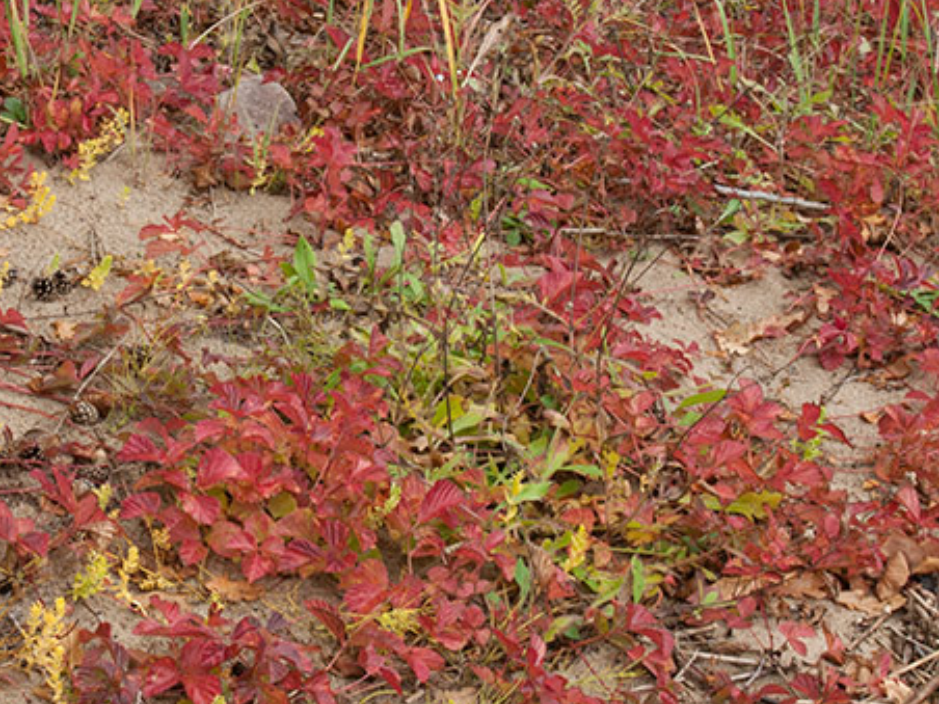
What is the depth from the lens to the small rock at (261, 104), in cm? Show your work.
Edges: (240, 75), (287, 126)
Actual span parallel to the image plane ≈ 18.5 cm
Span in pixels = sqrt((287 - 240)^2 + (126 - 75)^2) = 69 px
Focal length ≈ 1820 px
Depth = focal length * actual span / span in pixels = 1820 * 18.5 / 69 = 488.0 cm
